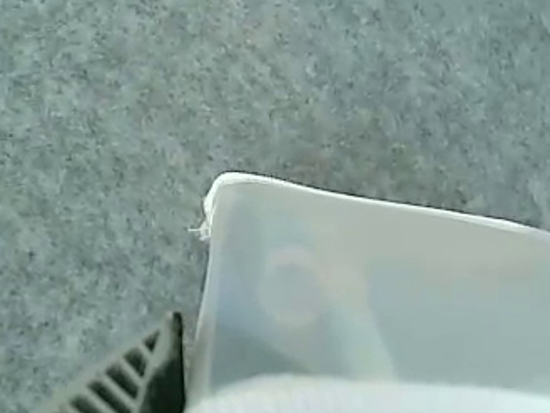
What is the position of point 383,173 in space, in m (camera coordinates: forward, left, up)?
(0.301, -0.043, 0.013)

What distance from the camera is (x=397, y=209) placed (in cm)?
29.4

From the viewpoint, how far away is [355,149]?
29.8cm

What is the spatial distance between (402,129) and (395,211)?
1.42 inches

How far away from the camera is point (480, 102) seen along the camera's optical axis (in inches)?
12.72

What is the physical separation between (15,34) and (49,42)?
0.43 inches

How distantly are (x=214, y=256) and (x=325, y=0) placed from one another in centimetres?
11.2

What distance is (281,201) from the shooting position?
27.9 centimetres

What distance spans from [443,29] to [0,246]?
0.646 feet

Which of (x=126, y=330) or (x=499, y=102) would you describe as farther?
(x=499, y=102)

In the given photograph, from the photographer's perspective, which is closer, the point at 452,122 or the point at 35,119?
the point at 35,119

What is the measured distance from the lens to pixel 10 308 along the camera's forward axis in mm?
243

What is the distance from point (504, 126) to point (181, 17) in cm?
14.4

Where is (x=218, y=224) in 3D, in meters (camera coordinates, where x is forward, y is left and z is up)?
(0.270, 0.020, -0.007)

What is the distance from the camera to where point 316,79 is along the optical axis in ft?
0.972

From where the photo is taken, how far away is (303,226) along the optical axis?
0.274m

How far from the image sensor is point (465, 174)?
31.5cm

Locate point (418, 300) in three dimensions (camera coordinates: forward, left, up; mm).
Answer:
(284, -54, -36)

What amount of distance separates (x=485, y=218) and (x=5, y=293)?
0.625 feet

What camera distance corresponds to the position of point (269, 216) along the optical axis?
27.4 cm
